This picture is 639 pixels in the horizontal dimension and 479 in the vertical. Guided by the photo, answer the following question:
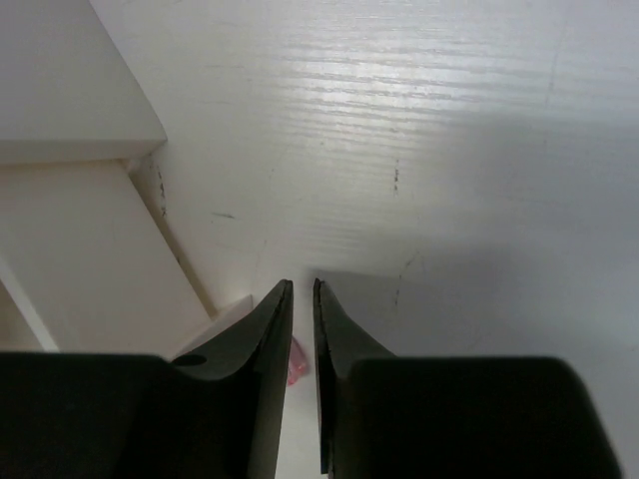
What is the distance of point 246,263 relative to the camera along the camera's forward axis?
0.566 ft

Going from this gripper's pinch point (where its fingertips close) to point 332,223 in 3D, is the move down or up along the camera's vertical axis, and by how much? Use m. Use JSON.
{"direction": "up", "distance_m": 0.025}

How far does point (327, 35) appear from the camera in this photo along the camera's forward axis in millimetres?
139

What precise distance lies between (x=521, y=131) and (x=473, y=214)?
0.031 m

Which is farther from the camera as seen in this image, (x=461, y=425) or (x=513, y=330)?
(x=513, y=330)

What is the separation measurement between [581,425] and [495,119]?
12.0 centimetres

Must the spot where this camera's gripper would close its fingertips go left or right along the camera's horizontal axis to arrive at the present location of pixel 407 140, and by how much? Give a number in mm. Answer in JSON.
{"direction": "right", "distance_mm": 38}

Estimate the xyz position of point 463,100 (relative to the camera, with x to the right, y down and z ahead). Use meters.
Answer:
(0.049, -0.049, 0.131)

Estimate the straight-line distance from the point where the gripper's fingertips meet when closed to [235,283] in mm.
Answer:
42

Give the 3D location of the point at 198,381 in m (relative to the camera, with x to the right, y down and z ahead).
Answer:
(-0.013, 0.015, 0.042)

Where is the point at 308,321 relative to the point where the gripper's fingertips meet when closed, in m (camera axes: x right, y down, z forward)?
(0.001, 0.017, 0.021)

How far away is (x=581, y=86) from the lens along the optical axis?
0.120m

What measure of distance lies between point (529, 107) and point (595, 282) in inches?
2.52

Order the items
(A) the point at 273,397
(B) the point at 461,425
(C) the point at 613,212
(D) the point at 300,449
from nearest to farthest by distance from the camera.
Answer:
(B) the point at 461,425, (A) the point at 273,397, (C) the point at 613,212, (D) the point at 300,449

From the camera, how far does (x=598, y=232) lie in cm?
12.9

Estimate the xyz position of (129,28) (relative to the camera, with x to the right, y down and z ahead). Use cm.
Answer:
(-7.8, -8.9, 15.9)

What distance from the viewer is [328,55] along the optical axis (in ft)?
0.460

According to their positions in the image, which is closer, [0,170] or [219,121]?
[0,170]

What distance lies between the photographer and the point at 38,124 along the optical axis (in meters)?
0.122

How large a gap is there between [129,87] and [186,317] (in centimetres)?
9.8

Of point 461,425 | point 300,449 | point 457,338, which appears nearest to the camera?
point 461,425

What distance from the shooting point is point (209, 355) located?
0.256 feet

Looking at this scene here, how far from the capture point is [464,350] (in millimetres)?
153

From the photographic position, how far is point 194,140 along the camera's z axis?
0.165 meters

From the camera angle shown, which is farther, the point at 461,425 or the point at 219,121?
the point at 219,121

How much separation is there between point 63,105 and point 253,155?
0.067m

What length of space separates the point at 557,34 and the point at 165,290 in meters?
0.166
